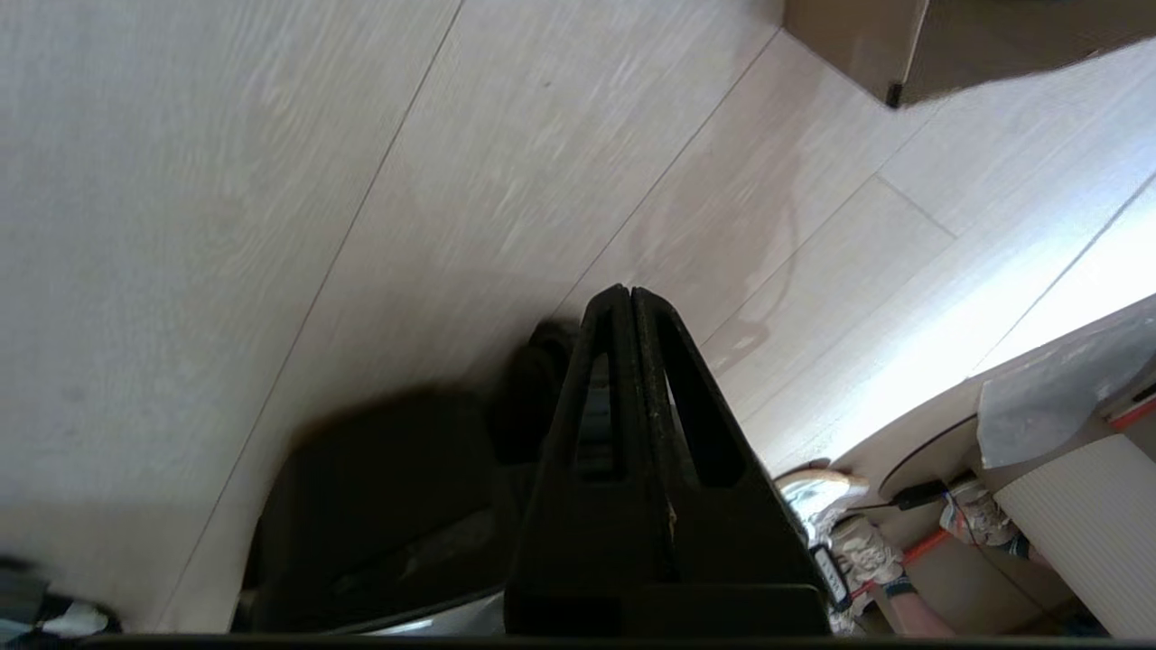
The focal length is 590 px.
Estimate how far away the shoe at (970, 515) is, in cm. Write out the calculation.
Actual span ≈ 15.6 cm
Opposite edges: (949, 489), (994, 546)
Span in the image = √((994 - 949)² + (546 - 489)²) = 73 px
Depth = focal length × actual span / span in the image = 590 × 15.6 / 73 = 126.1 cm
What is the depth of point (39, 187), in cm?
34.3
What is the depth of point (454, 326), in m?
0.52
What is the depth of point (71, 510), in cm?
53.7
